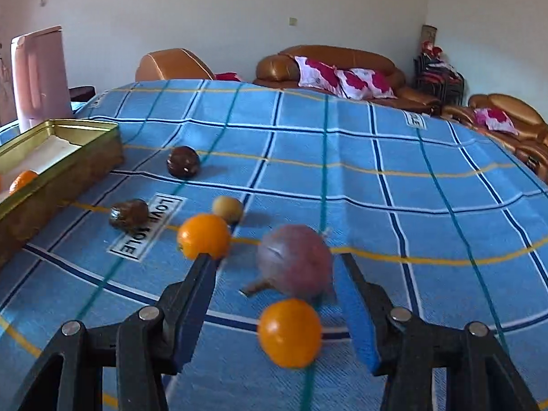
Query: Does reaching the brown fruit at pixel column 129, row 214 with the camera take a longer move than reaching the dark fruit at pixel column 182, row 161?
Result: No
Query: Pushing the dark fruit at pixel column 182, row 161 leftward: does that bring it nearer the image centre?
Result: No
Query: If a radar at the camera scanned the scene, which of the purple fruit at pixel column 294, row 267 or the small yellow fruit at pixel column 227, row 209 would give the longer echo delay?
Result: The small yellow fruit
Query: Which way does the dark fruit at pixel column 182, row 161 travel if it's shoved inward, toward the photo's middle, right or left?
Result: Right
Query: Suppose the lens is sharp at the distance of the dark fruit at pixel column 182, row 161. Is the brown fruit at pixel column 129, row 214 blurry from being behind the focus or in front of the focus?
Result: In front of the focus
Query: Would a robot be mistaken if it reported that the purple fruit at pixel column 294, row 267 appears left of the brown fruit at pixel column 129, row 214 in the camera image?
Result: Yes
